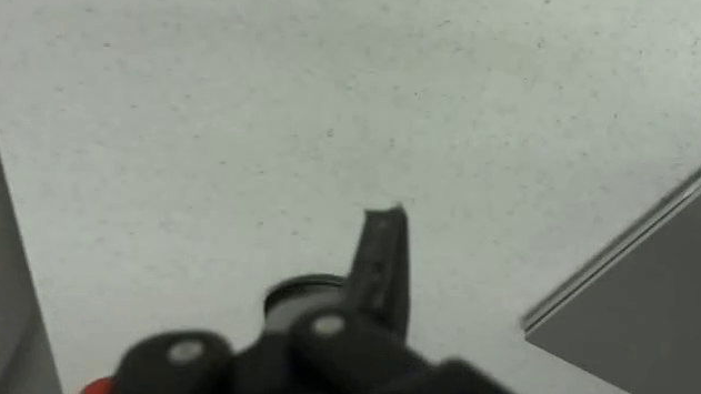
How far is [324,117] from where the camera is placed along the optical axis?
443 millimetres

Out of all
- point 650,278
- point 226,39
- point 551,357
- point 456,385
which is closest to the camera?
point 456,385

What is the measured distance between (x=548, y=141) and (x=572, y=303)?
119 millimetres

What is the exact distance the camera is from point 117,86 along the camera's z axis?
0.442 meters

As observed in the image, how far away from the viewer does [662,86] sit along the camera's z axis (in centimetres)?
41.0

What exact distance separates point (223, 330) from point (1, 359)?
337mm

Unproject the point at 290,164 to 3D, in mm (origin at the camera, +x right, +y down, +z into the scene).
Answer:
(-33, -19, 467)

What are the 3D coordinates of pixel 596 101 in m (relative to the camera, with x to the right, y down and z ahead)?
(0.131, -0.051, 0.420)

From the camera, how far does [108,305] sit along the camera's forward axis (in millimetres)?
557

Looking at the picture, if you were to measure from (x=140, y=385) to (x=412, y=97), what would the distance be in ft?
1.101

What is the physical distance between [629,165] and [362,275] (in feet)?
1.150

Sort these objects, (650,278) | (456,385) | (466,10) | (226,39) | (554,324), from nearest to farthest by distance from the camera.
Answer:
(456,385), (466,10), (226,39), (650,278), (554,324)

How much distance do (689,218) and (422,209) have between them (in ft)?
0.507

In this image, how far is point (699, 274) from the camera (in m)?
0.475

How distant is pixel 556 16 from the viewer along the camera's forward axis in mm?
389

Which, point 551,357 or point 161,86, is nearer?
point 161,86

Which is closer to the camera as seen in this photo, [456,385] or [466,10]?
[456,385]

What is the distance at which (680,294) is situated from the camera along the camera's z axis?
1.601ft

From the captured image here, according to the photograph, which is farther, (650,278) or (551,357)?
(551,357)

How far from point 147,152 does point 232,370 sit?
1.216 feet

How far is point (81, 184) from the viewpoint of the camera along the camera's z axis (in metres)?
0.490

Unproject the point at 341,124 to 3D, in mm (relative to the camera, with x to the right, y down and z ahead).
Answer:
(-4, -39, 445)

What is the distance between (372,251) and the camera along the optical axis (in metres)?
0.141
